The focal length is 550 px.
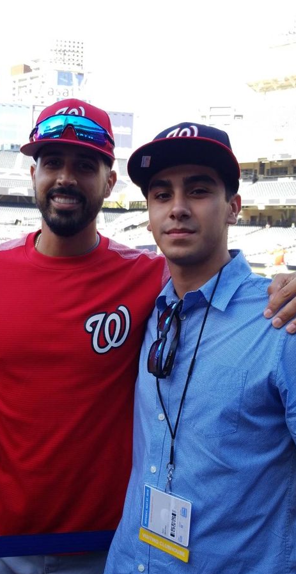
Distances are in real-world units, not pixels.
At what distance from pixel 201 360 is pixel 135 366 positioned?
605mm

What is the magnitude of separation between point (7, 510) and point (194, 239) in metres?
1.31

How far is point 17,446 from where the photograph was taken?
210cm

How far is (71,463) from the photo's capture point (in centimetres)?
207

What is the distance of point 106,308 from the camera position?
2.15 metres

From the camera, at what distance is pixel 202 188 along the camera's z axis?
1.75m

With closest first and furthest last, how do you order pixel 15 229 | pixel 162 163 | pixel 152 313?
pixel 162 163 → pixel 152 313 → pixel 15 229

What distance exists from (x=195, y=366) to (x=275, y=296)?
305mm

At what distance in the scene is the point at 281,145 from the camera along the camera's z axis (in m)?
43.8

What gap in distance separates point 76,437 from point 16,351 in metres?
0.40

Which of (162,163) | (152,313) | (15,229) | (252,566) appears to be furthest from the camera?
(15,229)

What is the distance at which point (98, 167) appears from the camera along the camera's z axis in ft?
7.50

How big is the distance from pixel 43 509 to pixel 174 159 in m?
1.39

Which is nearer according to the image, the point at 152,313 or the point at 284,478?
the point at 284,478

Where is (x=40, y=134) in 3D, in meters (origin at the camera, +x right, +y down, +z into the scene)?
(-0.43, -0.61, 2.24)

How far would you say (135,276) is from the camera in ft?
7.53

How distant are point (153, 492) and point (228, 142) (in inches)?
43.8

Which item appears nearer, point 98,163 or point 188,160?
point 188,160

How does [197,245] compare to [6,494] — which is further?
[6,494]

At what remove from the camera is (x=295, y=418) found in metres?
1.43

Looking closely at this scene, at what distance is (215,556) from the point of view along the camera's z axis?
1480 millimetres

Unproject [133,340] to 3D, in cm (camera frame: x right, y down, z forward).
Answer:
(-5, 21, 214)

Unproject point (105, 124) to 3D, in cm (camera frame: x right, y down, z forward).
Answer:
(-18, -69, 238)
